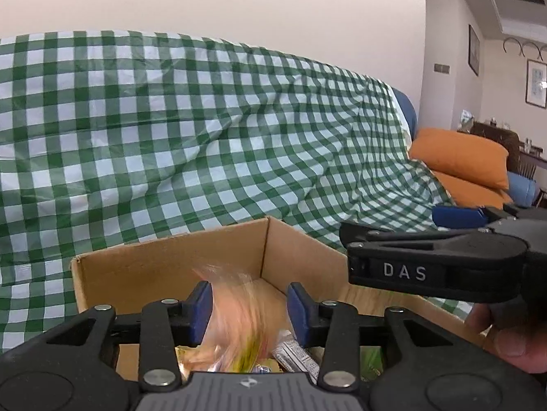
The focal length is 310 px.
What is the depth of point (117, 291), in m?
0.333
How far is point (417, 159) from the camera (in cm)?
113.0
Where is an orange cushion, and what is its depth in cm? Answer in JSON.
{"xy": [472, 158], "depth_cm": 102.1}
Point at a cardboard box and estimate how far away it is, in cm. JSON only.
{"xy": [125, 277], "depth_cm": 33.2}
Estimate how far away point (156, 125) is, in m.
0.568
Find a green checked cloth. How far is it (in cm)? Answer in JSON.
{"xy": [70, 145], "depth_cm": 47.2}
